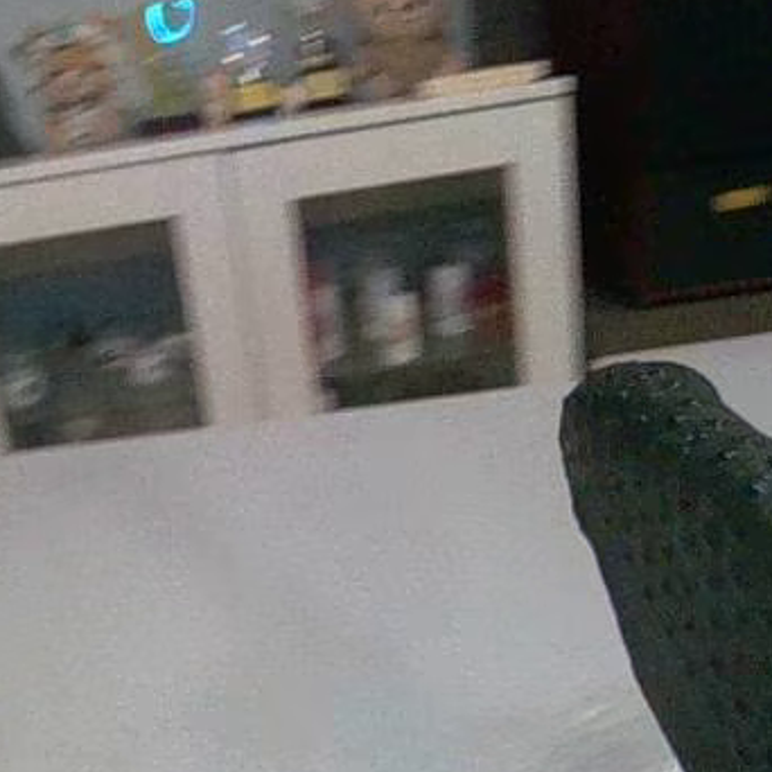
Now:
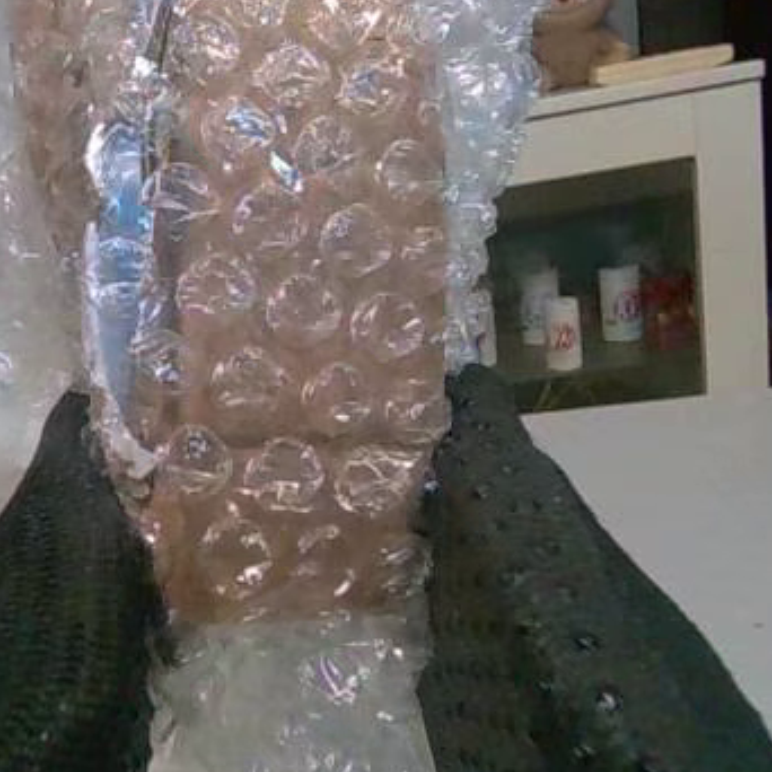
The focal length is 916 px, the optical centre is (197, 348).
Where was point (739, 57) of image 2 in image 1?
[556, 71]
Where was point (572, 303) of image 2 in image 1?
[407, 299]
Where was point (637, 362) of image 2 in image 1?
[465, 353]
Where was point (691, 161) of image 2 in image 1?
[512, 168]
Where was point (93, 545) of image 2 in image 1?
on the gripper
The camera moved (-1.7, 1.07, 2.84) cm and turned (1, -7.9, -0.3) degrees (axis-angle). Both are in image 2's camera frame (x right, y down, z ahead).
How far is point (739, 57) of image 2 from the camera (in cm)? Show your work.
Same point in image 1: (556, 71)
Lens distortion: small
With the camera's turn undone = (556, 71) rotated by (-1, 7.9, 0.3) degrees = (710, 73)
Shift in x = 710 - 739 = -29 px
Pixels from centre = 710 - 197 = 513 px
Depth = (focal length * move right - pixels from centre * move ahead) / shift = (916 * (-1.7) - 513 * 2.84) / (-29) = (-1557.2 - 1456.92) / (-29) = -3014.12 / (-29) = 103.9 cm
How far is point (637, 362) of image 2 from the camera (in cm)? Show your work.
Same point in image 1: (465, 353)
Lens distortion: small
With the camera's turn undone = (465, 353) rotated by (-1, 7.9, 0.3) degrees = (609, 372)
Shift in x = 609 - 637 = -28 px
Pixels from centre = 609 - 197 = 412 px
Depth = (focal length * move right - pixels from centre * move ahead) / shift = (916 * (-1.7) - 412 * 2.84) / (-28) = (-1557.2 - 1170.08) / (-28) = -2727.28 / (-28) = 97.4 cm
